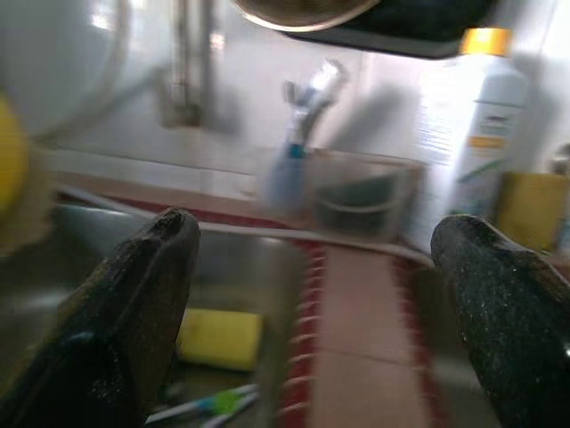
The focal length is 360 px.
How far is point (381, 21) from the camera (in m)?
0.37
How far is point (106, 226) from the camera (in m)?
0.45
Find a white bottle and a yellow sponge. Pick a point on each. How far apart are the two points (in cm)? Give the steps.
White bottle: at (474, 98), depth ~ 32.6 cm
Yellow sponge: at (215, 338), depth ~ 41.6 cm
Gap in the image plane ~ 35.8 cm
Depth gap = 41.6 - 32.6 = 9.0 cm
Straight-line distance = sqrt(gap in the image plane**2 + depth gap**2) = sqrt(35.8**2 + 9.0**2) = 36.9 cm
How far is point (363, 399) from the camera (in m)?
0.20
